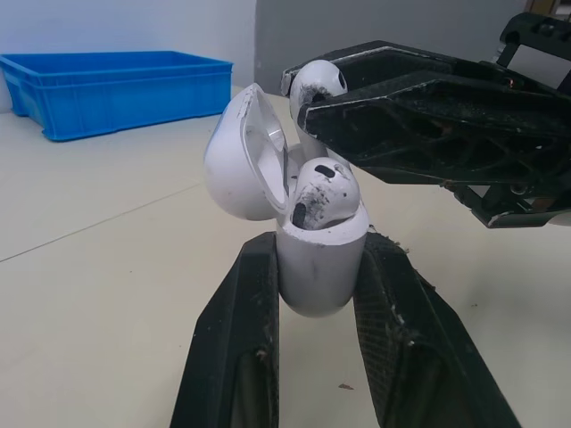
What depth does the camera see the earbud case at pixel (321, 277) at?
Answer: 7.5 cm.
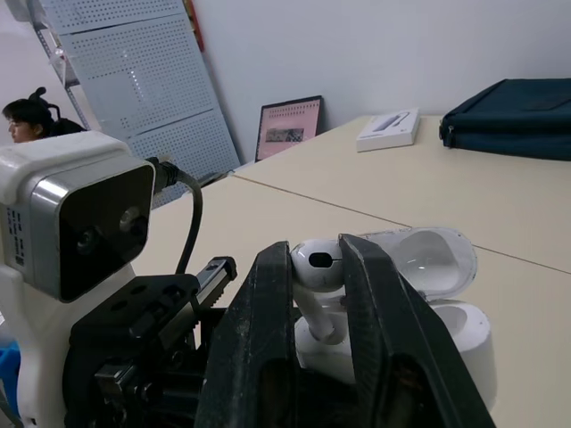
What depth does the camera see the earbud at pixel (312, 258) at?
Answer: 9.2 cm.
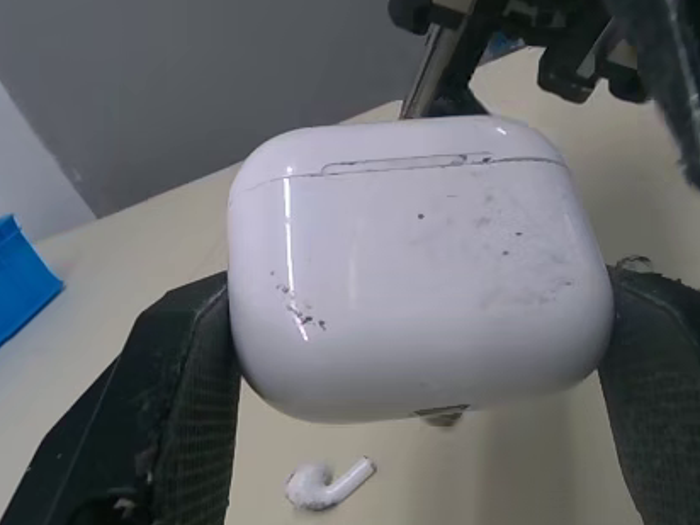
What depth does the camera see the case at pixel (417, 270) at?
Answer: 8.4 cm.
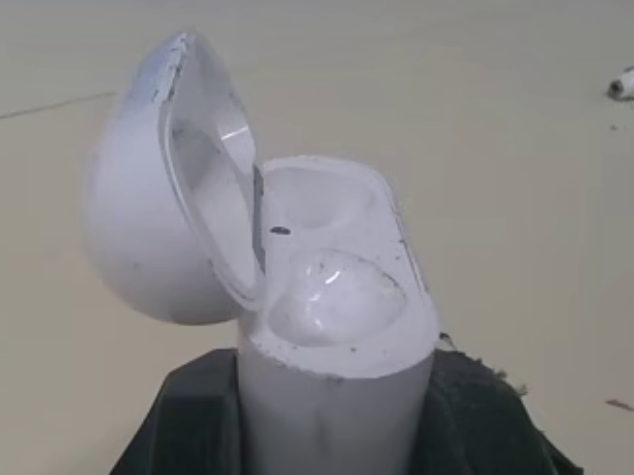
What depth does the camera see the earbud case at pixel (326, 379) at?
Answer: 7.2 cm.
